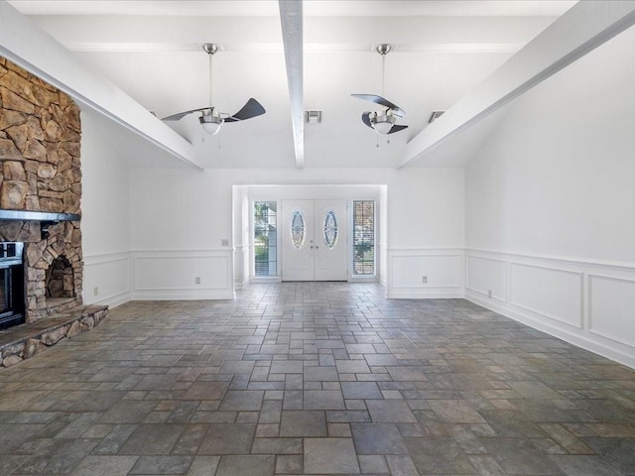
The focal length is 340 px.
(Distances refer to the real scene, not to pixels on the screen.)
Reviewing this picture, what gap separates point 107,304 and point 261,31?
4.55 m

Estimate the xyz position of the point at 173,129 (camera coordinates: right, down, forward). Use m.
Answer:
(-2.24, -1.68, 5.26)

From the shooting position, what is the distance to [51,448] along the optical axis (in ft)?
6.45

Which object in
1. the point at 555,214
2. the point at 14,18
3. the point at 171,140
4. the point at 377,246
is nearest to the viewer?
the point at 14,18

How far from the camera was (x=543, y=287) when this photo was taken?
4180mm

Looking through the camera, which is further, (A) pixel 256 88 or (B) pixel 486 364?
(A) pixel 256 88

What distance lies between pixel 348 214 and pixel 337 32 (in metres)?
5.41

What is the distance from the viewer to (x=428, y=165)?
609 centimetres

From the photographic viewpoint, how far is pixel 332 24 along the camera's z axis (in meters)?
3.22

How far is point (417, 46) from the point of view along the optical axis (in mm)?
3316

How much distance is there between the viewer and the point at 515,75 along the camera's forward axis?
281cm

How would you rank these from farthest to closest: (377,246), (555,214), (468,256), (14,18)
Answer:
(377,246)
(468,256)
(555,214)
(14,18)

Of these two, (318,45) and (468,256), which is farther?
(468,256)

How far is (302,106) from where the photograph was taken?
137 inches

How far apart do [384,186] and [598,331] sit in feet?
13.8

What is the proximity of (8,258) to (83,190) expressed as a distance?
1.49 metres

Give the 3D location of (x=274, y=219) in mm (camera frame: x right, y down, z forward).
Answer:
(-1081, -460, 8508)

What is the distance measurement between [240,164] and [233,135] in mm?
685

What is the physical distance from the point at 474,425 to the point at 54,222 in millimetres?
4776

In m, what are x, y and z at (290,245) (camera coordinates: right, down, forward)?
(-0.68, 0.19, 8.49)

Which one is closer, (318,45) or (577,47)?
(577,47)

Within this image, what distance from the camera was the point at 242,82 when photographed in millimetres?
4477

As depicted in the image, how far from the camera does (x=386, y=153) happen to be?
591 centimetres
